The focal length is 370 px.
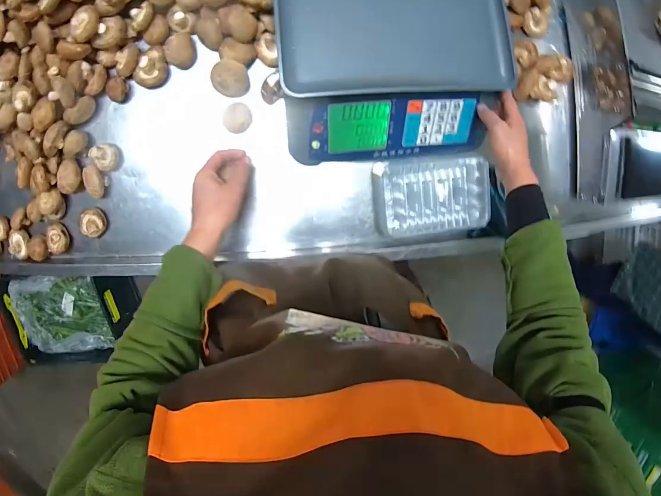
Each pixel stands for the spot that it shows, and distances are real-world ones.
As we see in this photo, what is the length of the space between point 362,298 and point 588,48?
0.625m

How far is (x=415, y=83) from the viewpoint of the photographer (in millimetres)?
436

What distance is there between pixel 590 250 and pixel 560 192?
1.275 m

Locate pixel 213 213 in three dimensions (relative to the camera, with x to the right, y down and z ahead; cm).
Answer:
(-14.1, -3.8, 42.3)

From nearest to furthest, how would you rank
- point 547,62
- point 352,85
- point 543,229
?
point 543,229, point 352,85, point 547,62

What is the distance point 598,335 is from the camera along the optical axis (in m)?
1.540

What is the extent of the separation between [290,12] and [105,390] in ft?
1.613

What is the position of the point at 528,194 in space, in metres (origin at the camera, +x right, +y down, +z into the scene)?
(0.260, -0.064, 0.427)

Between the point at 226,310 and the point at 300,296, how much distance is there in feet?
0.367

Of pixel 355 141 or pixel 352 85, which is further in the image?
pixel 355 141

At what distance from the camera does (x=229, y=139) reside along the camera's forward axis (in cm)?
196.2

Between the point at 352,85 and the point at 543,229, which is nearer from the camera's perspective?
the point at 543,229

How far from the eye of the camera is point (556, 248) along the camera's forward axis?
36.9 centimetres

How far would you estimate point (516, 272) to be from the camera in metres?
0.398

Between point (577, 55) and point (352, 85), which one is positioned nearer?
point (352, 85)

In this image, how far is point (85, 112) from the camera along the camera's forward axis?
0.462m

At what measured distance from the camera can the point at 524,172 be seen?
0.420 metres

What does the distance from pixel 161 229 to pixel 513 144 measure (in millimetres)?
548

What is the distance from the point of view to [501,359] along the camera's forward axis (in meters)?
0.362

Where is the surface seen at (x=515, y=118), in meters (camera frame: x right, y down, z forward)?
(0.256, -0.171, 0.434)

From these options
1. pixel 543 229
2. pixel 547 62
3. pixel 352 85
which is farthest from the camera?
pixel 547 62

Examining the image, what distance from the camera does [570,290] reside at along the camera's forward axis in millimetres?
348

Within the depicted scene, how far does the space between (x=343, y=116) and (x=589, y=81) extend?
49.4 cm
